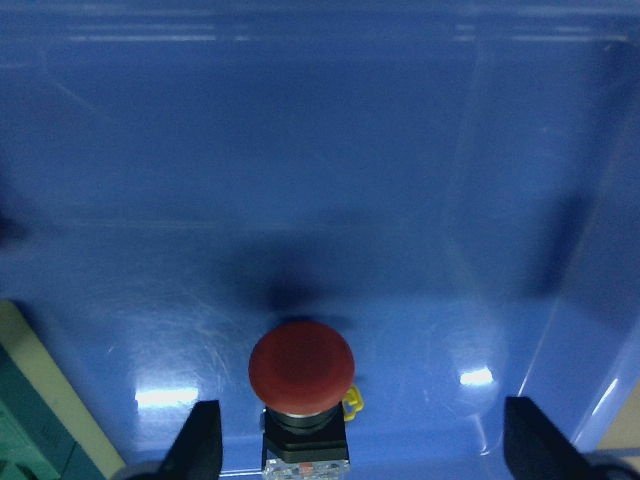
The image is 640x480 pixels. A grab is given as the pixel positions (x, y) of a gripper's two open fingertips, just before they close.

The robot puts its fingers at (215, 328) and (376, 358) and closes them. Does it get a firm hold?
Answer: Yes

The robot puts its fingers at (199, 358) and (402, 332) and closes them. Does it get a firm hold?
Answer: Yes

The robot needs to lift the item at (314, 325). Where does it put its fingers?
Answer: [[206, 314], [379, 368]]

